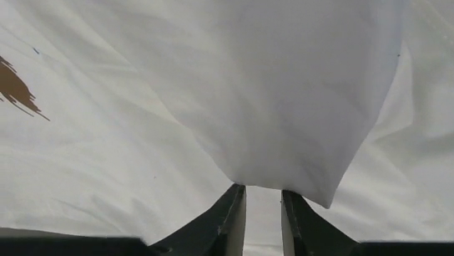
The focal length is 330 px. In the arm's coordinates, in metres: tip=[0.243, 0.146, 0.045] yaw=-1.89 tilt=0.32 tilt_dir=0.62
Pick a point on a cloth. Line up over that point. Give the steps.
Cloth: pixel (171, 76)
Going straight down, the gripper lands at: (266, 180)
Gap right in the image ≈ -0.051 m
Gap up in the image ≈ 0.038 m
Image right, in the arm's axes = (cos(yaw), sin(yaw)) = (cos(-1.89), sin(-1.89)) = (-0.314, -0.949)
Image up, in the arm's axes = (-sin(yaw), cos(yaw)) = (0.949, -0.314)
Move = gap right * image right + gap up * image up = -0.051 * (-0.314, -0.949) + 0.038 * (0.949, -0.314) = (0.052, 0.036) m
New position = tip + move = (0.243, 0.146) + (0.052, 0.036) = (0.295, 0.182) m
Length of the move = sqrt(0.052^2 + 0.036^2) = 0.063 m
Lined up already (within 0.02 m)? 0.063 >= 0.02, so no
